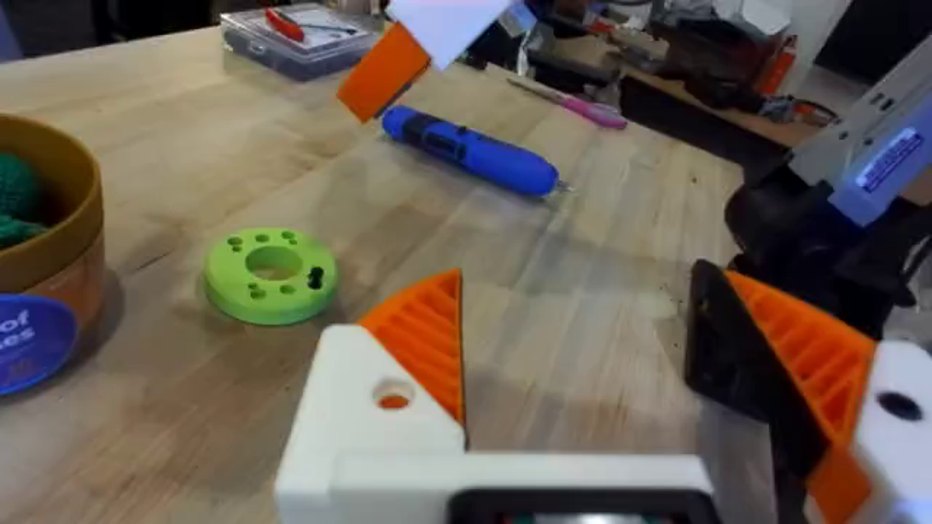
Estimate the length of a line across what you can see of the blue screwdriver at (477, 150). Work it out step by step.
True span ≈ 4.1 cm
Opposite edges: (470, 170), (484, 135)
Apparent span = √((484 - 470)² + (170 - 135)²) = 38 px
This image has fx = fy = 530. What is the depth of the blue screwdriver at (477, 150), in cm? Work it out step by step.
Depth = focal length × true span / apparent span = 530 × 4.1 / 38 = 57.2 cm
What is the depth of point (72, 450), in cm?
26.2
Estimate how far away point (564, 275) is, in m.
0.496
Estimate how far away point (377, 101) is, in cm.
27.1
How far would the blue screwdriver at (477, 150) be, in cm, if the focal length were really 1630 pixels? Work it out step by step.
Depth = focal length × true span / apparent span = 1630 × 4.1 / 38 = 175.9 cm
